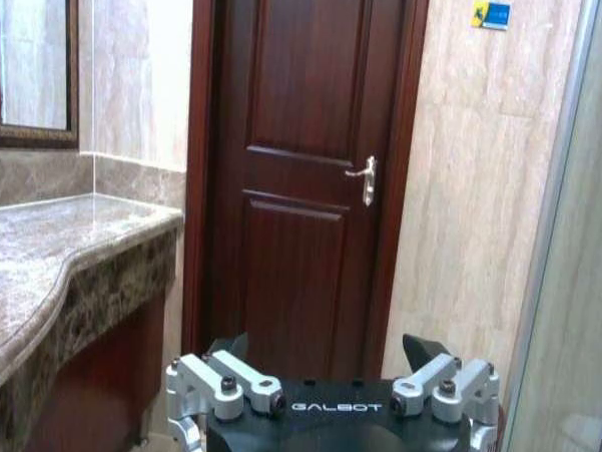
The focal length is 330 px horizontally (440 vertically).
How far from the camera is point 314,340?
1449 millimetres

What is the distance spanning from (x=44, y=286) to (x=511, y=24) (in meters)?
1.461

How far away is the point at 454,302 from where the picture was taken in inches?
49.37

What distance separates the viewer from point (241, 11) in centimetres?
131.4

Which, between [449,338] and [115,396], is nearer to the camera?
[115,396]

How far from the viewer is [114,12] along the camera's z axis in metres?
1.308

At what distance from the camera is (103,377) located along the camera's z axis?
1.016 metres

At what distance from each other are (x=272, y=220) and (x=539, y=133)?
3.391 ft

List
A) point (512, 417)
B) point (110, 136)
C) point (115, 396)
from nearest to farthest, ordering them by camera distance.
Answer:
point (115, 396), point (512, 417), point (110, 136)

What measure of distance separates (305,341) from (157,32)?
1121mm

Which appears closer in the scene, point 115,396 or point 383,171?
point 115,396

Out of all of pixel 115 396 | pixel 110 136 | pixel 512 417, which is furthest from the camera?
pixel 110 136

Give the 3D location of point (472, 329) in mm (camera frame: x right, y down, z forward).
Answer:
(672, 303, 1258)

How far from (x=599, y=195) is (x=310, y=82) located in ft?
3.597

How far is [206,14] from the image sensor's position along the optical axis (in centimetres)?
123.5

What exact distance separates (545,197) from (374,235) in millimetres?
627

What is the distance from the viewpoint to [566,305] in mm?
1166

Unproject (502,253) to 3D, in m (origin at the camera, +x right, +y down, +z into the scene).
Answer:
(0.763, 0.077, 1.215)

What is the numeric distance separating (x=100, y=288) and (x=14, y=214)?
1.260 ft

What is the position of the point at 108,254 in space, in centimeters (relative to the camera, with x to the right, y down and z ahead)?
(-50.8, 5.6, 87.6)

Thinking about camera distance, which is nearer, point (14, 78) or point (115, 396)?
point (115, 396)

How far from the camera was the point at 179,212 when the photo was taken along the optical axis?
1.328m

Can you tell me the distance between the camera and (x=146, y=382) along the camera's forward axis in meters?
1.324
